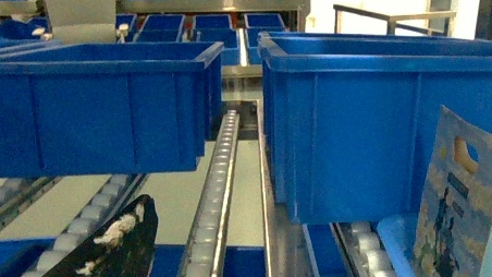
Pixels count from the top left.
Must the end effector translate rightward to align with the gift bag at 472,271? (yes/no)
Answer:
yes
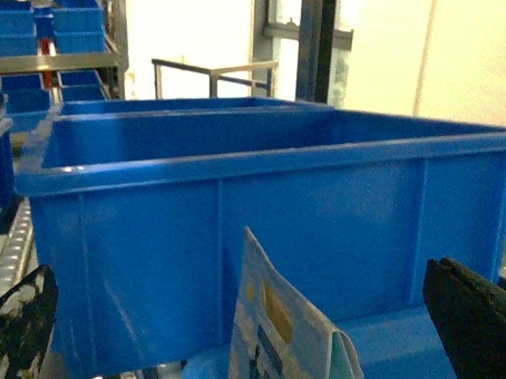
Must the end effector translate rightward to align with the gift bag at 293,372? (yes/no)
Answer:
yes
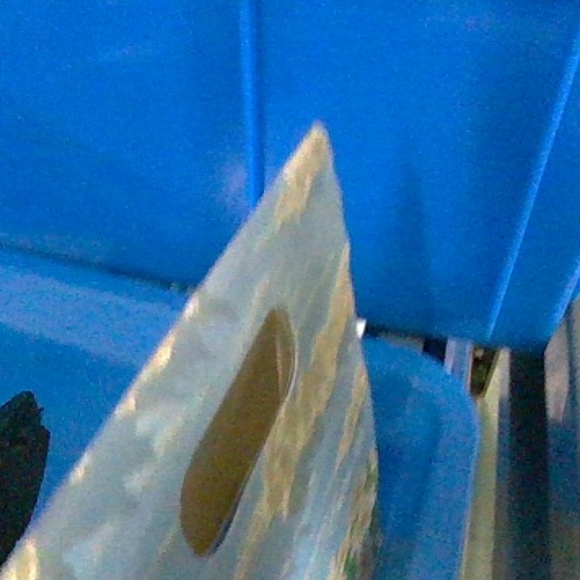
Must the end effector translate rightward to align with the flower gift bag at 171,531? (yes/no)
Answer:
no
